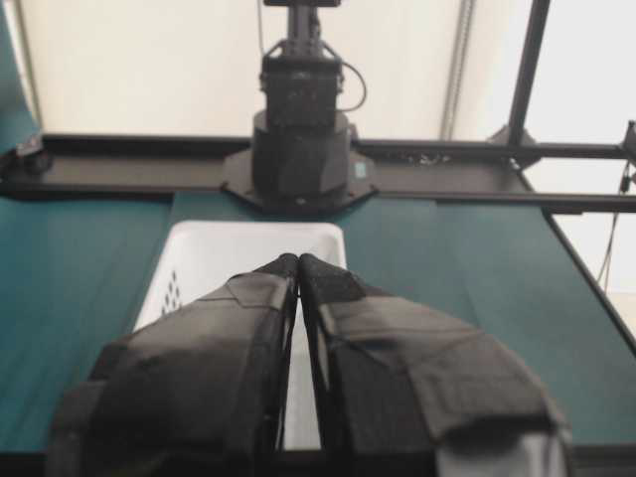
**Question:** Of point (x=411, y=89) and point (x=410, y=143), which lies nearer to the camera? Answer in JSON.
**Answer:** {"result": "point (x=410, y=143)"}

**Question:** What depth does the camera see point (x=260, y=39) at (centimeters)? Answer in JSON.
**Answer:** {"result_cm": 127}

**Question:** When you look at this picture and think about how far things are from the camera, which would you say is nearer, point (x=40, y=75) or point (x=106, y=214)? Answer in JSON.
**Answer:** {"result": "point (x=106, y=214)"}

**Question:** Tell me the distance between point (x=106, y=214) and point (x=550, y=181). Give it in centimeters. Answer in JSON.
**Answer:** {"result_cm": 69}

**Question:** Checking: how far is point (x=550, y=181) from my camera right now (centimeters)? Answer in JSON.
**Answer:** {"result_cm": 102}

